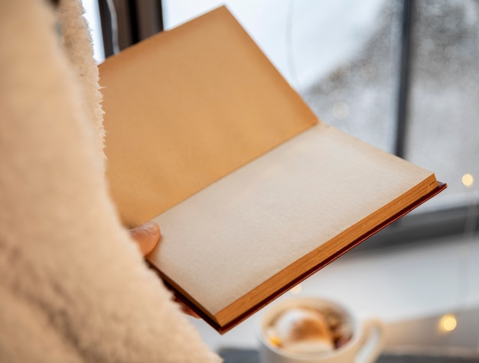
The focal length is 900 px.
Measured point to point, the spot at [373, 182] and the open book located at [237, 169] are 12.0cm apart.
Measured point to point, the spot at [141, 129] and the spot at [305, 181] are 13.9cm apart.
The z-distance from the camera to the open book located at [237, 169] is 73.0cm.
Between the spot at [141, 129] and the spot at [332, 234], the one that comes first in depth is the spot at [332, 234].
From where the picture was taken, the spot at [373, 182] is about 66.4cm away.
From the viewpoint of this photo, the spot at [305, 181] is 68.9cm away.
